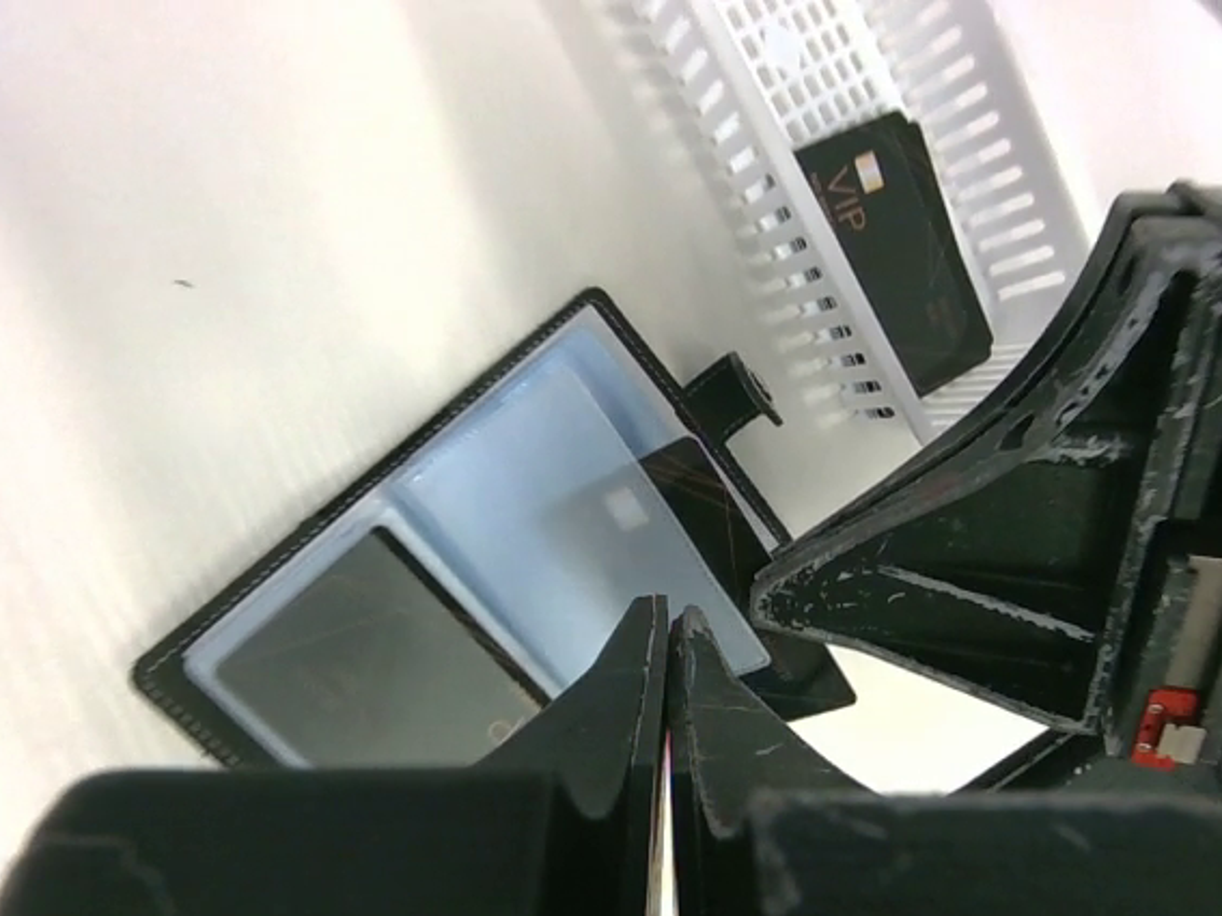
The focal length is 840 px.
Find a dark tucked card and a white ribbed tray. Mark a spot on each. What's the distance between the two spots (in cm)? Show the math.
Dark tucked card: pixel (871, 177), depth ≈ 27.2 cm
White ribbed tray: pixel (973, 106), depth ≈ 27.8 cm
Gap in the image plane ≈ 4.4 cm
Depth gap = 27.8 - 27.2 = 0.6 cm
Straight-line distance = √(gap in the image plane² + depth gap²) = √(4.4² + 0.6²) = 4.4 cm
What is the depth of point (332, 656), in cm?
20.9
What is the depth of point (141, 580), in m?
0.20
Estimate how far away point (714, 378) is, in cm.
25.5
